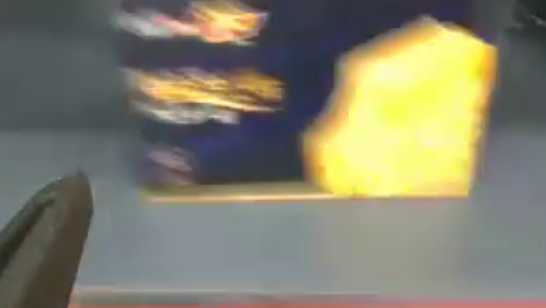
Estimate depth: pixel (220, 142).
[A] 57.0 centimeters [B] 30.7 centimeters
B
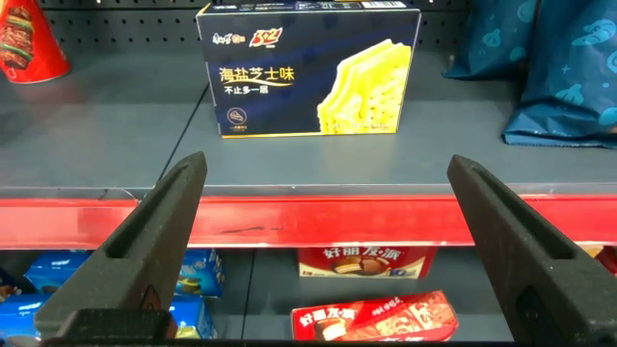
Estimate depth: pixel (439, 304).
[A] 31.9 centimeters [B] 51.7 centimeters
B
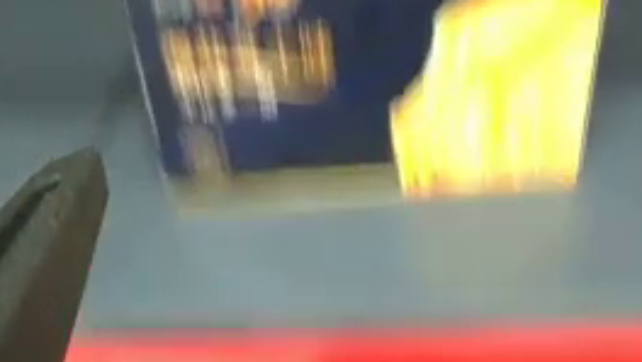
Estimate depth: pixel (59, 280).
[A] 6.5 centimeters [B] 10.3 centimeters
B
